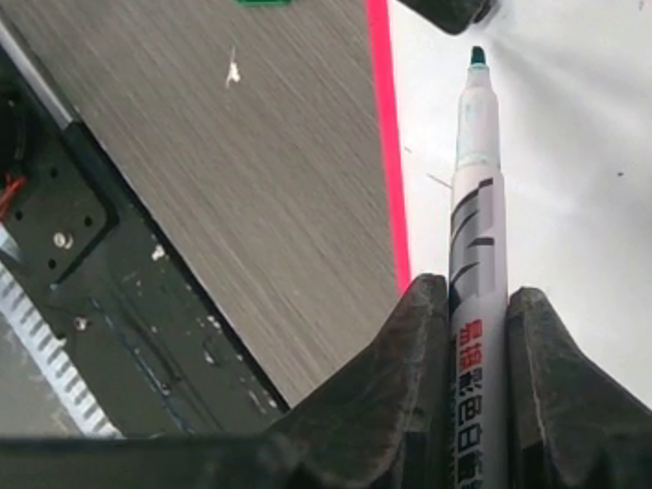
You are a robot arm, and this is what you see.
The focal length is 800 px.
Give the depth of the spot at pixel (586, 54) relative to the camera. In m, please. About 0.157 metres.
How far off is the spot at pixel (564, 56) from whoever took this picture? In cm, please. About 16.2 centimetres.
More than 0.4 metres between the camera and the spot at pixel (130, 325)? Yes.
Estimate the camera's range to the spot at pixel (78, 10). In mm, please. About 525 millimetres.
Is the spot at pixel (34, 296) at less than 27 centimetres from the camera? No.
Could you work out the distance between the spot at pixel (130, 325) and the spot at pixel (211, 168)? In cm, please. About 11.3 centimetres.
